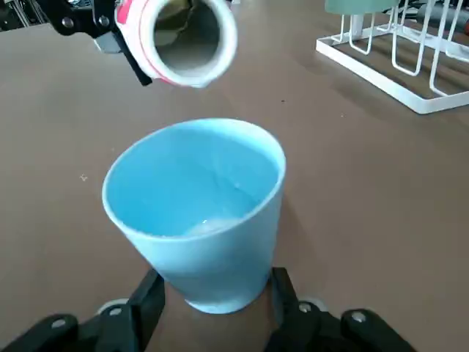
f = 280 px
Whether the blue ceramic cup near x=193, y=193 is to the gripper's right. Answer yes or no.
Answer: No
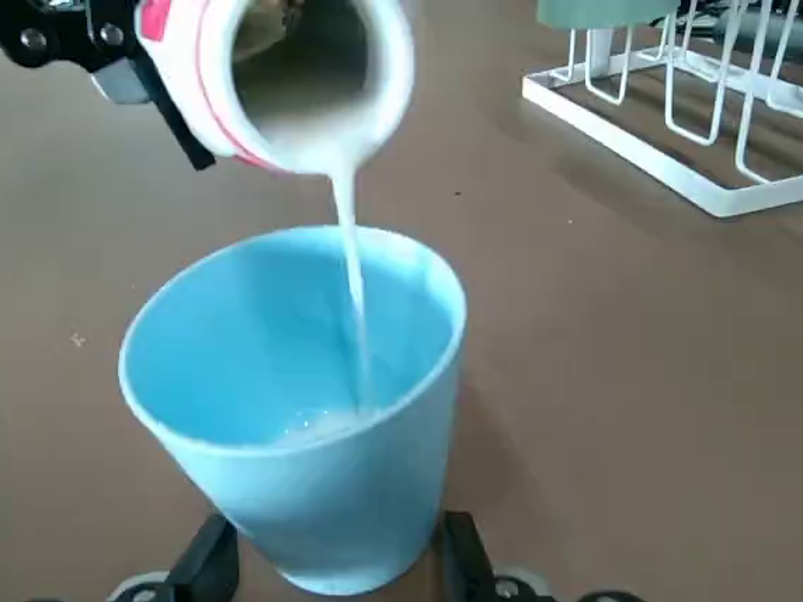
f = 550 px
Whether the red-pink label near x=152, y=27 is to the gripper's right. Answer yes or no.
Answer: No
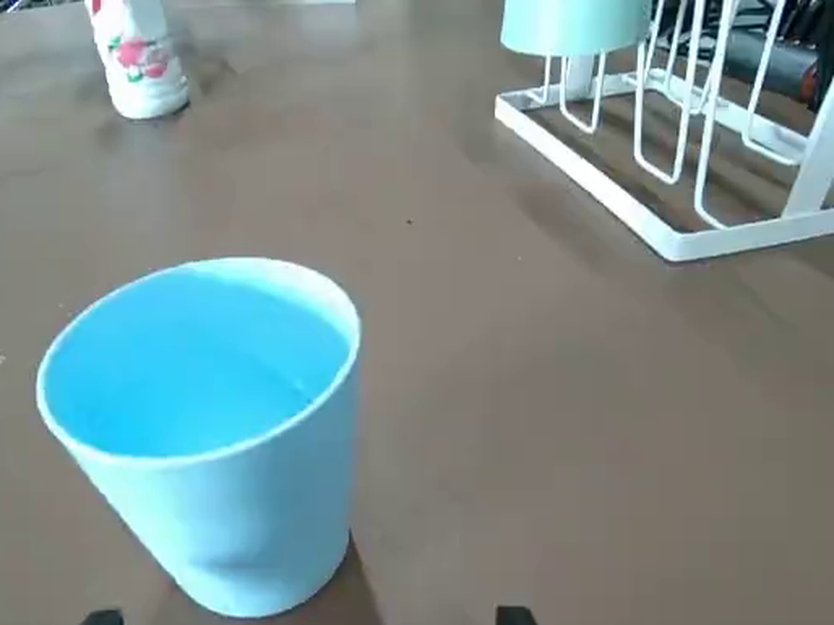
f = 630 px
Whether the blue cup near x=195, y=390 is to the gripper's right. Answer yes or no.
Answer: No
